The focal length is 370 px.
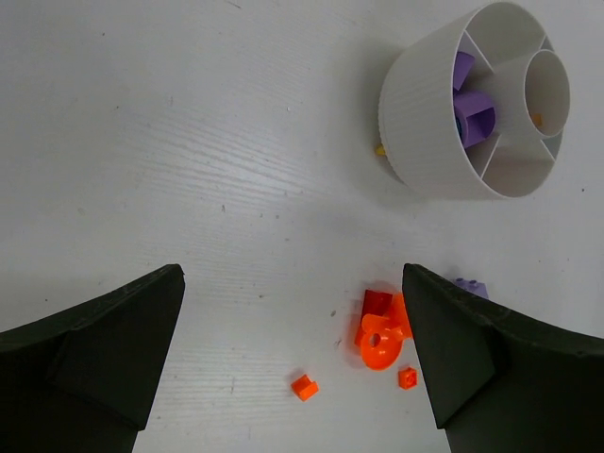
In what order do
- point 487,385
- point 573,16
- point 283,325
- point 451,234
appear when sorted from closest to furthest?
point 487,385, point 283,325, point 451,234, point 573,16

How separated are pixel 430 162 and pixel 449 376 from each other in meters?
0.208

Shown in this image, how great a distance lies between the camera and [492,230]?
42.6 cm

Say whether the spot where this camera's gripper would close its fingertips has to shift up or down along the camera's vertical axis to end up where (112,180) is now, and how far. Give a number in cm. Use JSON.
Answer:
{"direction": "up", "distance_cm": 4.8}

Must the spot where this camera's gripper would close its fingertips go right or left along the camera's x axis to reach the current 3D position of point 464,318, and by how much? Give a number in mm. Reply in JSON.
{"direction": "right", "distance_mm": 46}

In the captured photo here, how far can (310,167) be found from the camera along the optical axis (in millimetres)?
303

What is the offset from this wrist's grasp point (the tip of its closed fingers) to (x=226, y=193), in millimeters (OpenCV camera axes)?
(-51, -44, 119)

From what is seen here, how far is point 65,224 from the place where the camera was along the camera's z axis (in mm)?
219

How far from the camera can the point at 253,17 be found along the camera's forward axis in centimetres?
27.3

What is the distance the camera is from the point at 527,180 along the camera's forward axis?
31.1cm

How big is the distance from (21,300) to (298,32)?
10.50 inches

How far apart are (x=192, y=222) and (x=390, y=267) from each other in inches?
7.43

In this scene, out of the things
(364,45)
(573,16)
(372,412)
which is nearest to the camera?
(364,45)

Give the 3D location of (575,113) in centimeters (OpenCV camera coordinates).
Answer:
(37.6, -16.4, 50.8)

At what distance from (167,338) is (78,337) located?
0.054 meters

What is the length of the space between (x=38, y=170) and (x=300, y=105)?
7.29 inches

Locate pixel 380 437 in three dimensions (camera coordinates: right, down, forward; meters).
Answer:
(0.073, 0.198, 0.353)

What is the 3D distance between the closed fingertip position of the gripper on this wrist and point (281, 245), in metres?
0.144

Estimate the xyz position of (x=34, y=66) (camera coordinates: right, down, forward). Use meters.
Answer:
(-0.155, -0.095, 0.209)

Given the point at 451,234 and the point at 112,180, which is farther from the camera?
the point at 451,234

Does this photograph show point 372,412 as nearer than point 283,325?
No

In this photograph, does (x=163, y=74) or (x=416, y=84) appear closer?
(x=163, y=74)

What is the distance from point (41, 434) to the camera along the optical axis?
0.074 meters

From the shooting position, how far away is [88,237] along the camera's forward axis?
226 millimetres

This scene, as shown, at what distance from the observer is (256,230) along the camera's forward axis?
0.921 feet

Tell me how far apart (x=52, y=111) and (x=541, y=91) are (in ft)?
1.129

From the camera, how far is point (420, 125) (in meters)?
0.271
